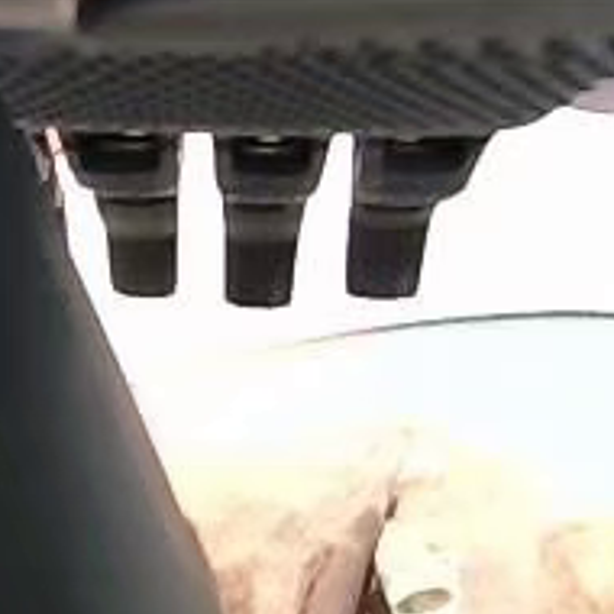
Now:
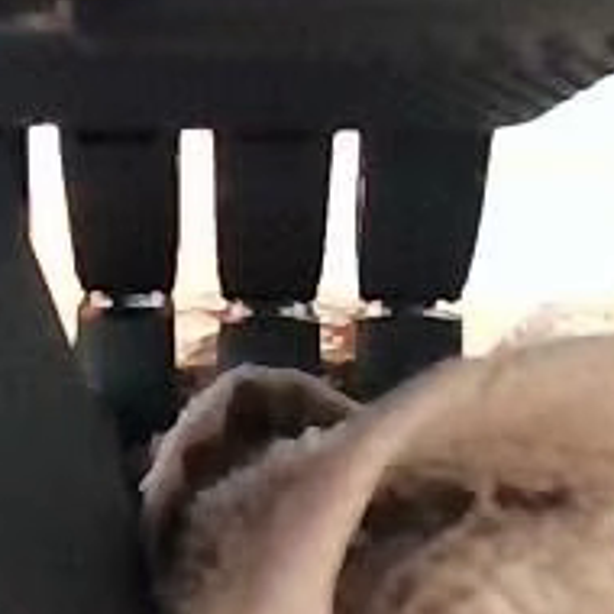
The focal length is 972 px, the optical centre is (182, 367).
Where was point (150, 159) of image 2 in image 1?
on the gripper
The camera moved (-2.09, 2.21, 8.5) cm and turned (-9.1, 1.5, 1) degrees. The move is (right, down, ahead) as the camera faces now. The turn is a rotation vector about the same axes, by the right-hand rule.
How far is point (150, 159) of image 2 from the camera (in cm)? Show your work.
In image 1: it moves with the camera, so can't triangulate
Estimated depth ≈ 10.8 cm
